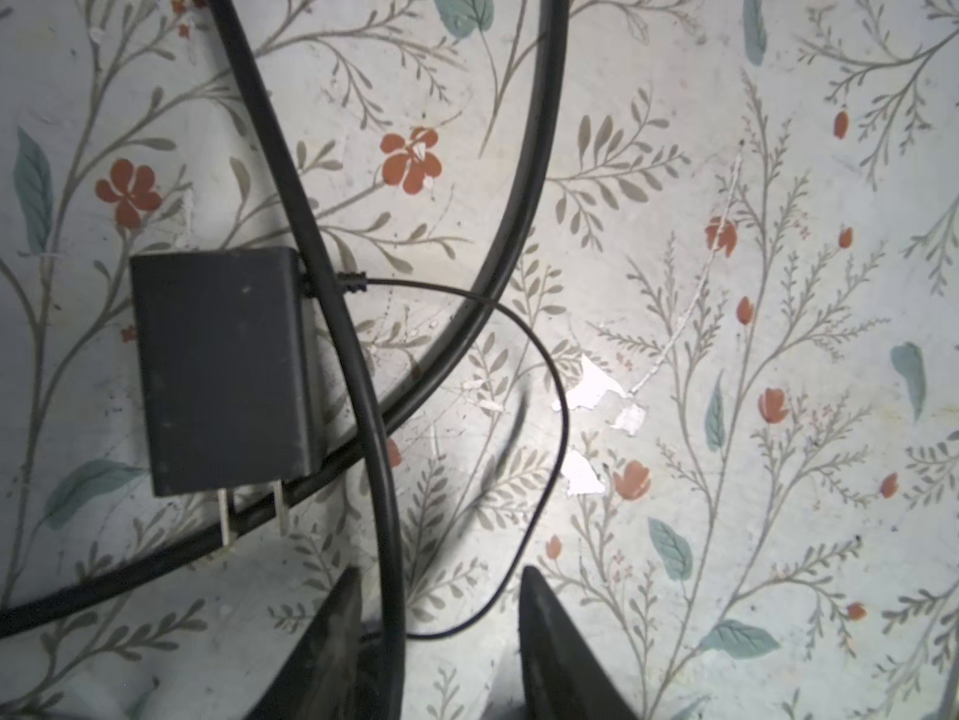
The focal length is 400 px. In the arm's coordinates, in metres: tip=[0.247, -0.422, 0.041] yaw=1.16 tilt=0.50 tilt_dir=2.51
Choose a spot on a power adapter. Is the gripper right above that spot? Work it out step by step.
Power adapter: at (225, 368)
Going straight down, the gripper lands at: (424, 545)
Gap right in the picture ≈ -0.047 m
Gap up in the picture ≈ 0.049 m
Picture right, in the arm's axes = (cos(yaw), sin(yaw)) = (cos(1.16), sin(1.16)) = (0.399, 0.917)
Picture up, in the arm's axes = (-sin(yaw), cos(yaw)) = (-0.917, 0.399)
Move = gap right × picture right + gap up × picture up = -0.047 × (0.399, 0.917) + 0.049 × (-0.917, 0.399) = (-0.064, -0.024) m
Goal = tip + move = (0.247, -0.422) + (-0.064, -0.024) = (0.183, -0.446) m
Length of the move = √((-0.064)² + (-0.024)²) = 0.068 m
Lined up (within 0.02 m)? 0.068 ≥ 0.02, so no
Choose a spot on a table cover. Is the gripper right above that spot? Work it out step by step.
Table cover: at (736, 186)
Going straight down, the gripper lands at: (424, 545)
Gap right in the picture ≈ 0.104 m
Gap up in the picture ≈ 0.106 m
Picture right, in the arm's axes = (cos(yaw), sin(yaw)) = (cos(1.16), sin(1.16)) = (0.399, 0.917)
Picture up, in the arm's axes = (-sin(yaw), cos(yaw)) = (-0.917, 0.399)
Move = gap right × picture right + gap up × picture up = 0.104 × (0.399, 0.917) + 0.106 × (-0.917, 0.399) = (-0.056, 0.138) m
Goal = tip + move = (0.247, -0.422) + (-0.056, 0.138) = (0.191, -0.284) m
Length of the move = √((-0.056)² + 0.138²) = 0.149 m
Lined up (within 0.02 m)? 0.149 ≥ 0.02, so no
